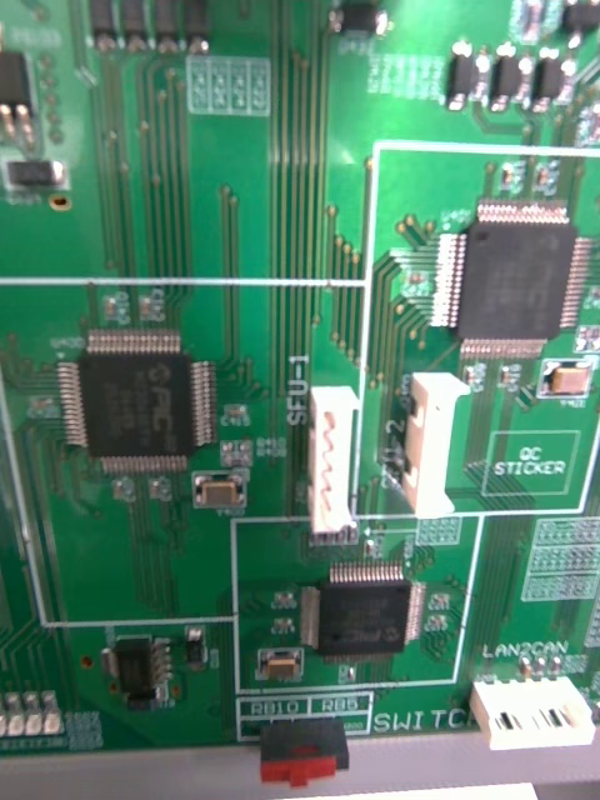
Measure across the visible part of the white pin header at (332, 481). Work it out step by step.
Real span ≈ 1.4 cm
Edge pixels: (331, 534), (334, 387)
Span in pixels = √((334 - 331)² + (534 - 387)²) = 147 px
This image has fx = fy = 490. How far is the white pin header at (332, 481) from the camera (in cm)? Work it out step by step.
Depth = focal length · real span / span in pixels = 490 · 1.4 / 147 = 4.7 cm
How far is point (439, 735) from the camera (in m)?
0.063
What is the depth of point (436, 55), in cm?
3.8
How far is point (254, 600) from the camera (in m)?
0.054
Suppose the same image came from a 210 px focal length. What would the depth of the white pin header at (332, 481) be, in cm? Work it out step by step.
Depth = focal length · real span / span in pixels = 210 · 1.4 / 147 = 2.0 cm
